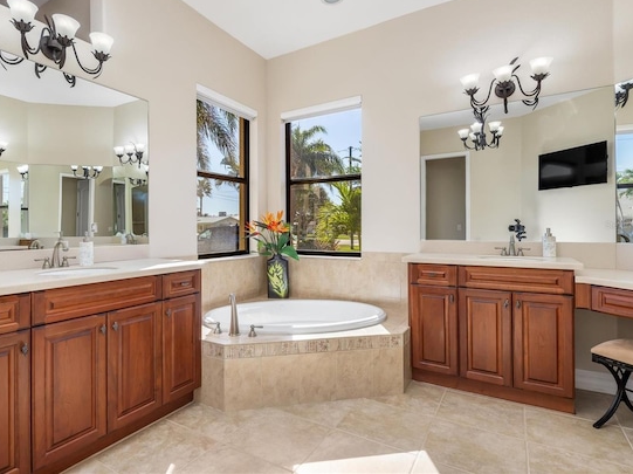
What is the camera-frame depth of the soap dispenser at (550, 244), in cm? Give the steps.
Edge pixels: (548, 227), (549, 257)
Actual size across the line of sight ≈ 21.8 cm
Apparent size = √((549 − 548)² + (257 − 227)²) = 30 px
Focal length ≈ 360 px
Distance = focal length × actual size ÷ apparent size = 360 × 21.8 ÷ 30 = 261.6 cm
